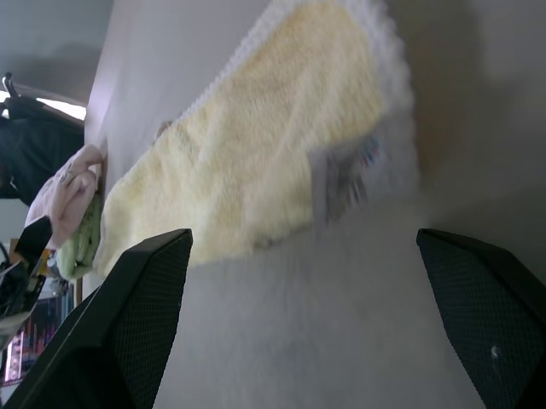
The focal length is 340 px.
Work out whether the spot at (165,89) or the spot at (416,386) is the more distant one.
The spot at (165,89) is further.

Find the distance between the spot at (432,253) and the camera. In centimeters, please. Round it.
9 cm or so.

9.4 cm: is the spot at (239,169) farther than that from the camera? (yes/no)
Yes

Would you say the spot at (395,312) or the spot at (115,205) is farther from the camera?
The spot at (115,205) is further.

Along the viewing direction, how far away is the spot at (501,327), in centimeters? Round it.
Looks like 7 cm.

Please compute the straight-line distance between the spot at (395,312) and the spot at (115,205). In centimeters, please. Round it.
Around 34 cm.

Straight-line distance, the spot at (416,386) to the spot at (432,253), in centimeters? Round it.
Estimated: 4 cm.

